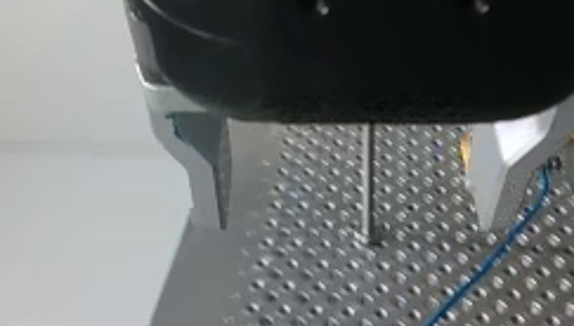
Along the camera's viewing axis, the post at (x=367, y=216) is 0.5 metres out.
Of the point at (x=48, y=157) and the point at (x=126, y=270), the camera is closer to the point at (x=126, y=270).
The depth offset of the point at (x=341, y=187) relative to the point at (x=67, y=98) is -1.2 metres.
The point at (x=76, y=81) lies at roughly 1.7 metres from the camera.
